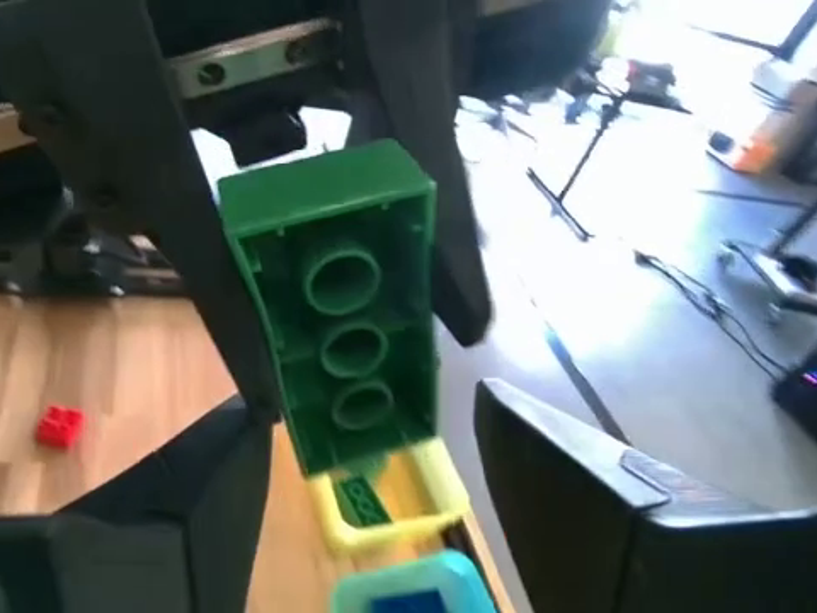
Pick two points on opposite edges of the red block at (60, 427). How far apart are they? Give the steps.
Actual span ≈ 3.7 cm
Edge pixels: (39, 423), (81, 431)
Apparent span = √((81 - 39)² + (431 - 423)²) = 43 px
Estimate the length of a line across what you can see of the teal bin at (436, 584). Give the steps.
Actual span ≈ 11.8 cm
Edge pixels: (339, 581), (482, 581)
Apparent span = 482 - 339 = 143 px
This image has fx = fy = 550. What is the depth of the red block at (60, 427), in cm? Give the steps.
Distance from the camera = focal length × actual span / apparent span = 550 × 3.7 / 43 = 47.3 cm
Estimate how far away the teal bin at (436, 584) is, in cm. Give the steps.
Distance from the camera = focal length × actual span / apparent span = 550 × 11.8 / 143 = 45.4 cm
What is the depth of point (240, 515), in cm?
8.0
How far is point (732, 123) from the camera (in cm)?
437.0
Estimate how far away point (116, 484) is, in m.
0.066
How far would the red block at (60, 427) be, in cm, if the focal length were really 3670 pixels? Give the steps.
Distance from the camera = focal length × actual span / apparent span = 3670 × 3.7 / 43 = 315.8 cm
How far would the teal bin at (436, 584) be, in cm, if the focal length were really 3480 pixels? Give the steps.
Distance from the camera = focal length × actual span / apparent span = 3480 × 11.8 / 143 = 287.2 cm
